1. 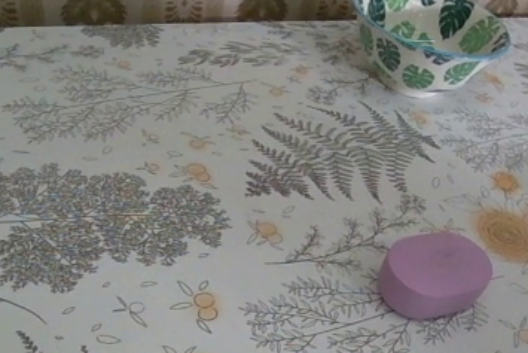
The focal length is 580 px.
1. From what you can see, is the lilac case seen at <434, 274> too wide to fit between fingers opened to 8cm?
No.
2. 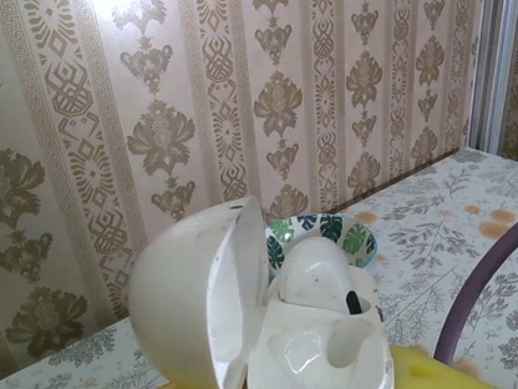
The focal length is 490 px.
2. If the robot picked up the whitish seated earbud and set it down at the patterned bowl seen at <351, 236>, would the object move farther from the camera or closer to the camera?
farther
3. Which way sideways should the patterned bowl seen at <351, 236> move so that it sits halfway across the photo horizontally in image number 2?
left
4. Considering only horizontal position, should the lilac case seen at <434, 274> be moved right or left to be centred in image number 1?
left
